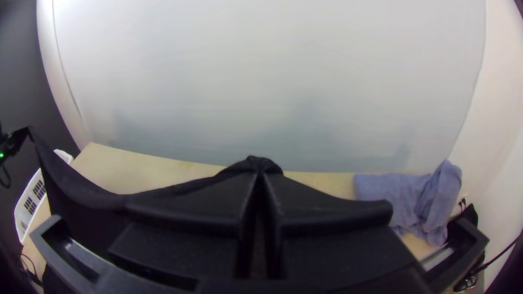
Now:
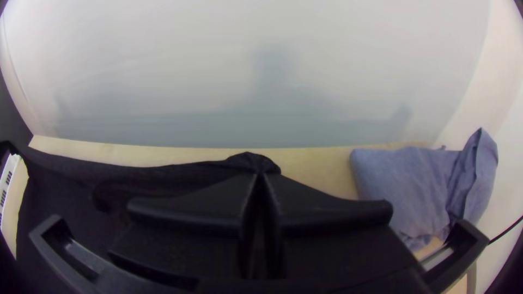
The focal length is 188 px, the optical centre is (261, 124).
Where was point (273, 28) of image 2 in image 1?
[310, 97]
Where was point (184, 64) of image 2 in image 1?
[251, 115]
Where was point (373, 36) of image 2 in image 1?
[376, 99]
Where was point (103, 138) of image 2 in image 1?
[167, 158]
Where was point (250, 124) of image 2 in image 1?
[291, 158]
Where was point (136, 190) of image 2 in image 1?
hidden
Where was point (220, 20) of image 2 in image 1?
[278, 91]
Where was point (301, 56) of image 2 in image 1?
[327, 115]
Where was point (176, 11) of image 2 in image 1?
[248, 81]
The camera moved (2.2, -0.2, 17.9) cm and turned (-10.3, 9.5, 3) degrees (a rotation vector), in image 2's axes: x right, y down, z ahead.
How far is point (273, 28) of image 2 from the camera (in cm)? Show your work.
Same point in image 1: (310, 97)
Lens distortion: too large to triangulate
Estimated depth ≈ 26.0 cm
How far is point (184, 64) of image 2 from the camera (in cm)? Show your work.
Same point in image 1: (251, 115)
Lens distortion: too large to triangulate
Estimated depth ≈ 29.9 cm
